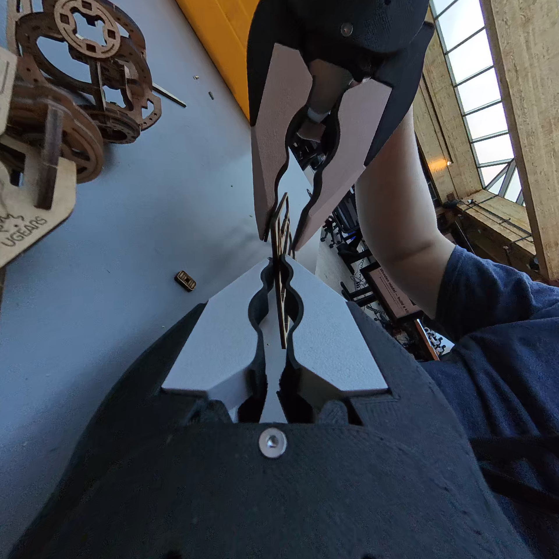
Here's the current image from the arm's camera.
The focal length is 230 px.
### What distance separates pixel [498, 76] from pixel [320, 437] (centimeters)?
505.7 centimeters.

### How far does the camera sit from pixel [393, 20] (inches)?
4.6 inches.

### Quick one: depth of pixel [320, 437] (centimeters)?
5.1 centimeters.

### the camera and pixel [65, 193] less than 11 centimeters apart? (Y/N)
Y.

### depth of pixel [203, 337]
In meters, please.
0.080 meters.

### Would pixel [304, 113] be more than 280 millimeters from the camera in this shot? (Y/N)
N.

